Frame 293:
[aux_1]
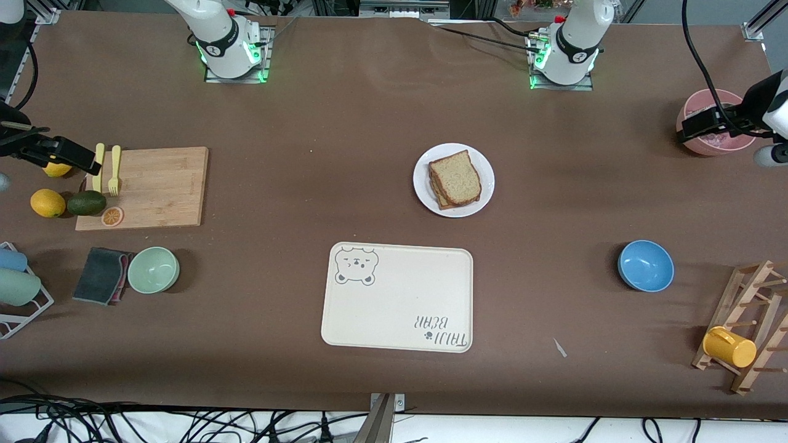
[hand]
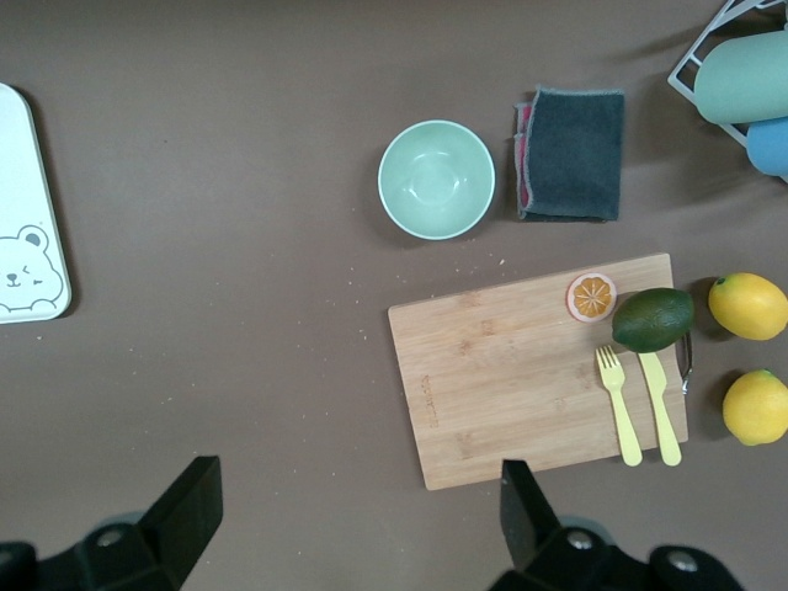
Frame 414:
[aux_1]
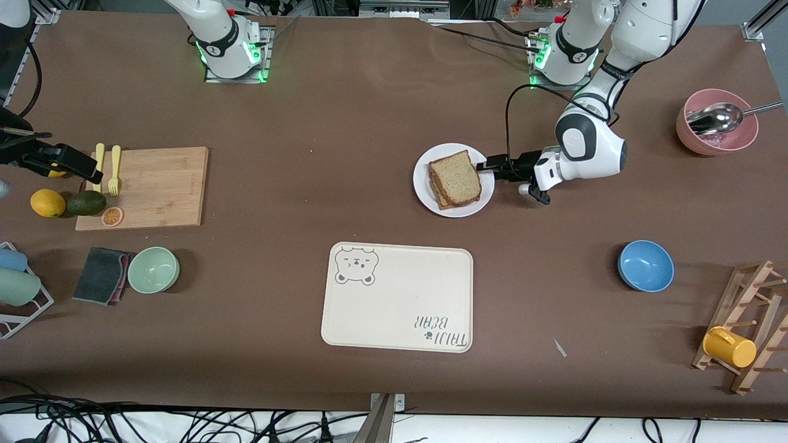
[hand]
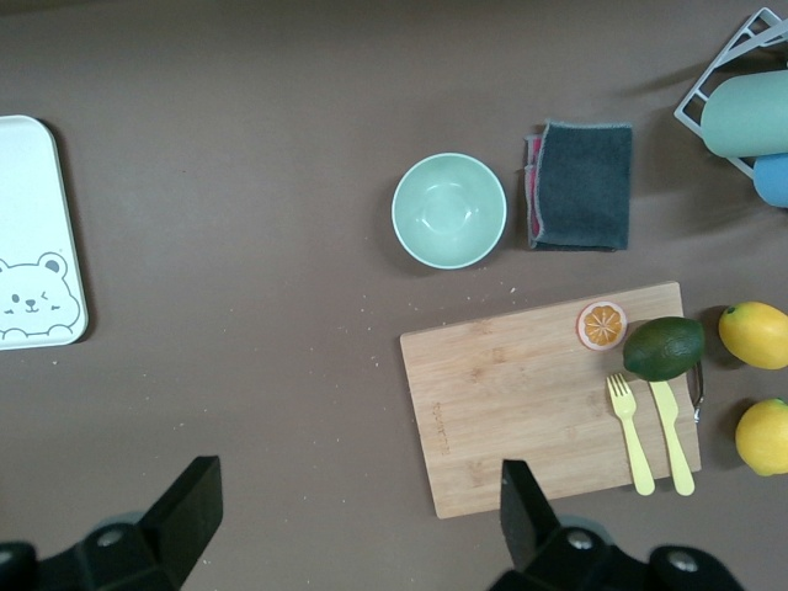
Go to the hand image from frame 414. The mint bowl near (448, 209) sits 53.5 cm from the camera.
